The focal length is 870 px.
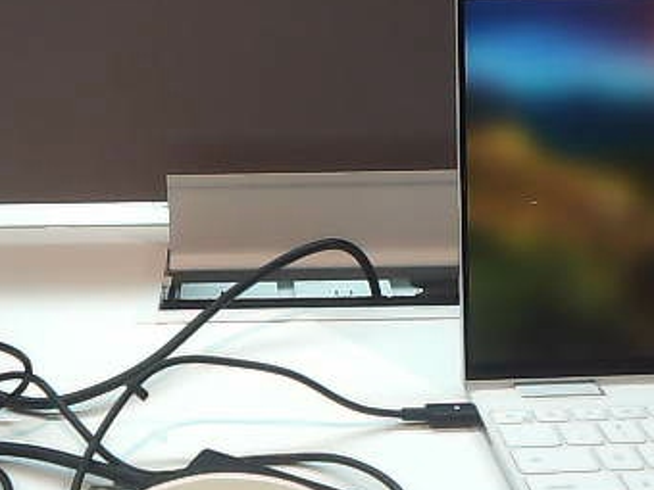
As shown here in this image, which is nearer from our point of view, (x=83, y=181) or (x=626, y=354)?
(x=626, y=354)

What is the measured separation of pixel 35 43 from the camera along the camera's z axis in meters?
0.570

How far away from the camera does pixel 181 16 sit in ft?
1.876

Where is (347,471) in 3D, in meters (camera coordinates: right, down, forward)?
(0.009, 0.099, 0.383)

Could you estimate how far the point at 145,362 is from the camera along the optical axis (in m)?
0.439

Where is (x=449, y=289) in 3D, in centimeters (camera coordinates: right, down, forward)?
(7.7, 2.8, 56.1)

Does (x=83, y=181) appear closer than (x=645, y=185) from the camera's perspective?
No

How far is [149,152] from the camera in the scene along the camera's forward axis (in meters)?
0.608

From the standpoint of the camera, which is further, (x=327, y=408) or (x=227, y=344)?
(x=227, y=344)

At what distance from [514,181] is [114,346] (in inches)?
9.14

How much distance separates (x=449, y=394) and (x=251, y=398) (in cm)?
10.0

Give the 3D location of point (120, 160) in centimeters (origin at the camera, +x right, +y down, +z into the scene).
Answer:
(-14.7, -6.0, 60.9)

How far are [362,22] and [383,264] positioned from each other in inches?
6.38

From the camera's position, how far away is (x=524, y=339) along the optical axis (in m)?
0.448

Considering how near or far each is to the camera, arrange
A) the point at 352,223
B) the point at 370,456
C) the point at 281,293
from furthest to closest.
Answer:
the point at 352,223 → the point at 281,293 → the point at 370,456

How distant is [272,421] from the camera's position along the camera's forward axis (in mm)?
420

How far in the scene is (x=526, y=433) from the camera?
0.409m

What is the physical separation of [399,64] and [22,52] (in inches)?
9.99

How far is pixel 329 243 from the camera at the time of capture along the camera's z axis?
52.1cm

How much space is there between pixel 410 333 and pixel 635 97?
171mm

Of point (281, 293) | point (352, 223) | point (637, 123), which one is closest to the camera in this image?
point (637, 123)

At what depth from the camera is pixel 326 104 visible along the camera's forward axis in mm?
606

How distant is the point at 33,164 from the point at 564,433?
39.7cm
